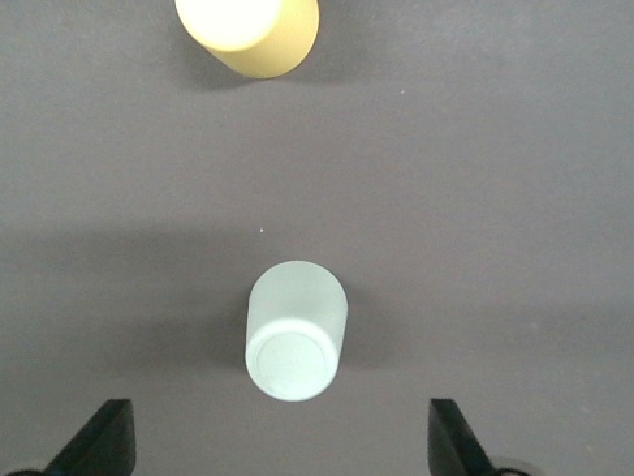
How far would I have to move to get from the yellow cup at (245,3) to point (236,196) in a straight line in centimetres? Roughly is fine.
14 centimeters
Find a mint cup and give the pixel.
(294,344)
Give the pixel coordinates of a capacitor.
I can't find the capacitor in this picture.
Distance of point (287,436) from the lens in centimetres? Roughly is fine.
42 centimeters
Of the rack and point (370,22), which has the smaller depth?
I don't see a rack.
